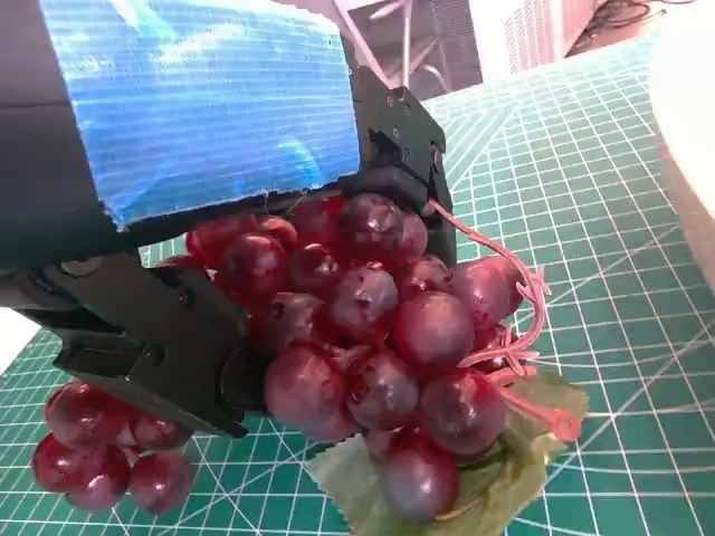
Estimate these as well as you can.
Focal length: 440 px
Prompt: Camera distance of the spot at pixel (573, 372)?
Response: The distance between the lens and the spot at pixel (573, 372) is 12.2 centimetres.

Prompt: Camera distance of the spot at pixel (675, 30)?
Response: The distance between the lens and the spot at pixel (675, 30) is 12.2 centimetres.

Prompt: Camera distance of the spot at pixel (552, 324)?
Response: The distance between the lens and the spot at pixel (552, 324) is 13.6 centimetres.

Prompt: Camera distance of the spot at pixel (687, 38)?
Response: The distance between the lens and the spot at pixel (687, 38) is 12.0 centimetres.

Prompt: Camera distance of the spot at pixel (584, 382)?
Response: The distance between the lens and the spot at pixel (584, 382) is 11.9 centimetres.

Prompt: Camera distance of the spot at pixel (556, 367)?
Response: The distance between the lens and the spot at pixel (556, 367) is 12.5 centimetres.

